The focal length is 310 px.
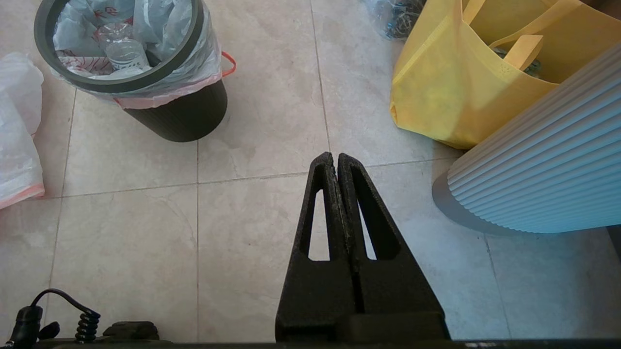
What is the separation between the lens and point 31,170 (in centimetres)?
61.0

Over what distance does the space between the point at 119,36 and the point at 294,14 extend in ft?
1.379

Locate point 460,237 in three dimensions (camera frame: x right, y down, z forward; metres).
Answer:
(0.317, 0.132, 0.655)

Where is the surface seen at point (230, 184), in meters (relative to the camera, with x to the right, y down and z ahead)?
(-0.176, 0.021, 0.681)

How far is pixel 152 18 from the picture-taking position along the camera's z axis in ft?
1.819

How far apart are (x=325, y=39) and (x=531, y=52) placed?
1.564 feet

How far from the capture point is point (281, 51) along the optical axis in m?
0.765

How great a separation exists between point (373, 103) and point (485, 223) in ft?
1.151

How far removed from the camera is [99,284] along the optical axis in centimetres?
62.6

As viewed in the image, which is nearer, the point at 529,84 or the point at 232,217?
the point at 529,84

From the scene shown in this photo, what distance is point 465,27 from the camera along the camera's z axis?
40.9 centimetres

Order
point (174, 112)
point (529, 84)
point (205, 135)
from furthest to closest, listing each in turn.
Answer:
point (205, 135), point (174, 112), point (529, 84)

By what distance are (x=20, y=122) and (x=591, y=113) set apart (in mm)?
899

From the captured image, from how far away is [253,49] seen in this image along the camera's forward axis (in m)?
0.767

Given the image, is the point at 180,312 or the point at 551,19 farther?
the point at 180,312

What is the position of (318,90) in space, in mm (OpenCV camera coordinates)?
(17, -202, 739)

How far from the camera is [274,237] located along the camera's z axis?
25.52 inches

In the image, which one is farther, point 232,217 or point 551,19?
point 232,217

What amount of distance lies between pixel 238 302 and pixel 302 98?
0.467 meters

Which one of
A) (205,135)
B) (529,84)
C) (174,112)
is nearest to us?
(529,84)

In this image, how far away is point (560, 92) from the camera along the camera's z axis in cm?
33.2

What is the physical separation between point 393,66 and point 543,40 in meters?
0.336

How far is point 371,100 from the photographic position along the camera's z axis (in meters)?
0.733
